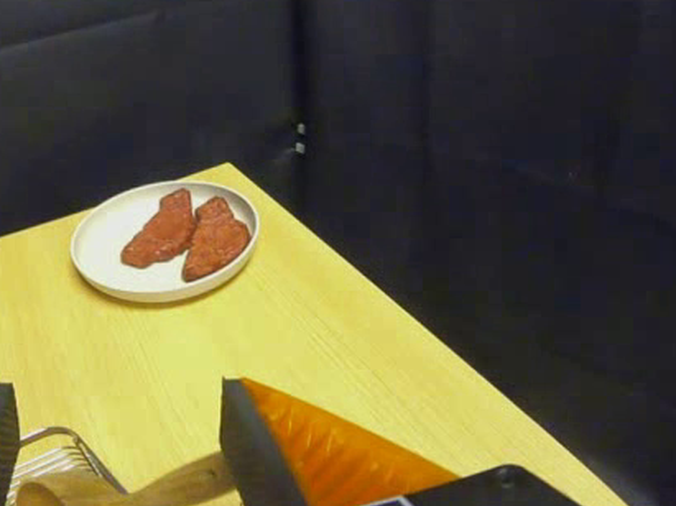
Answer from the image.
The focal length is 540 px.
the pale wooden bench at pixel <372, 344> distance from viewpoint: 45.7 cm
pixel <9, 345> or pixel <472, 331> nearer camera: pixel <9, 345>
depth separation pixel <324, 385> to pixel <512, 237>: 44.9 cm
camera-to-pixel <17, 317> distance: 46.9 cm
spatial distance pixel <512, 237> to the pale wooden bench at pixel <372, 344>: 50.3 cm
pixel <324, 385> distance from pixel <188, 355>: 12.4 cm
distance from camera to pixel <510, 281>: 91.0 cm
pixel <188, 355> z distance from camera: 44.5 cm
